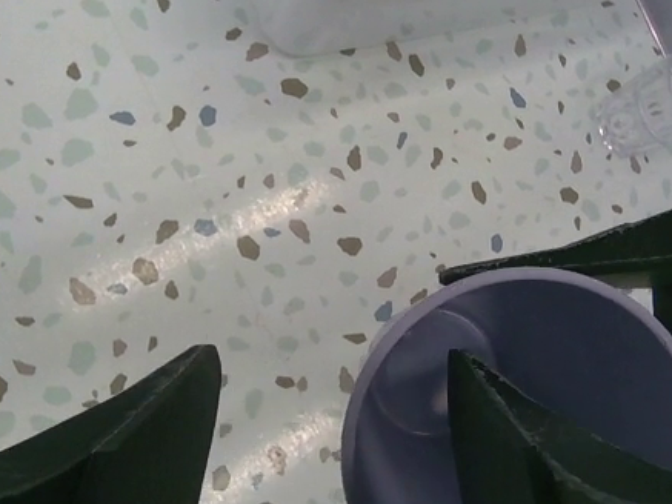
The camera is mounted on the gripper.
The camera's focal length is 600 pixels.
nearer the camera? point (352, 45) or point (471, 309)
point (471, 309)

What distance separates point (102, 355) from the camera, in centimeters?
38.3 cm

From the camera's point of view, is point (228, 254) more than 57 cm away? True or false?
false

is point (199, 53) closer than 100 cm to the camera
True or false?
true

